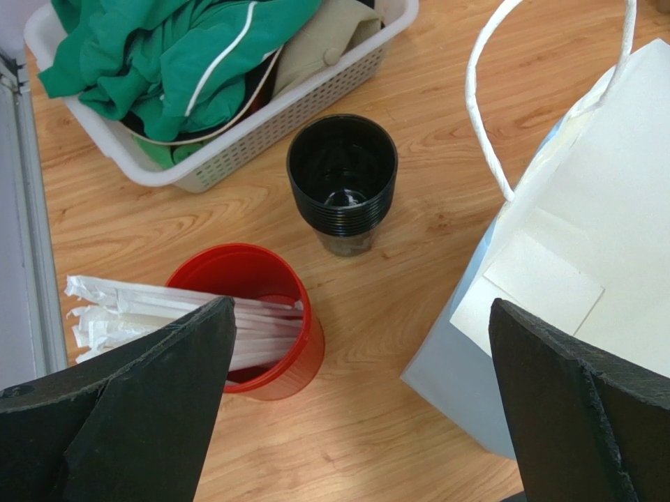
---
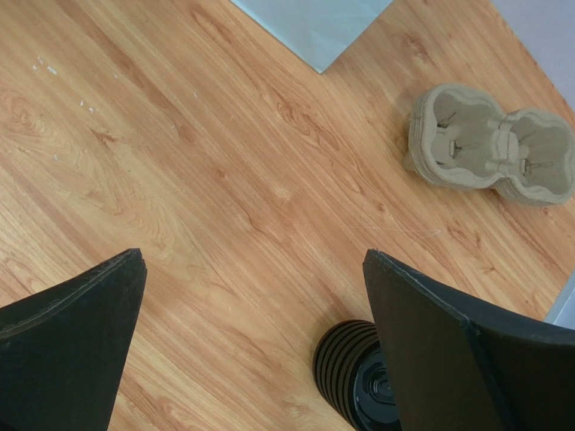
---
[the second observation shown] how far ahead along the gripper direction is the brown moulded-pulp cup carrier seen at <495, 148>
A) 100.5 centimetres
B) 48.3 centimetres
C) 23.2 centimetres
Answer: C) 23.2 centimetres
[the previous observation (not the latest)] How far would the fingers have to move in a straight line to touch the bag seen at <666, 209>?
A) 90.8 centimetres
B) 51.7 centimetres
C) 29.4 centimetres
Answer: C) 29.4 centimetres
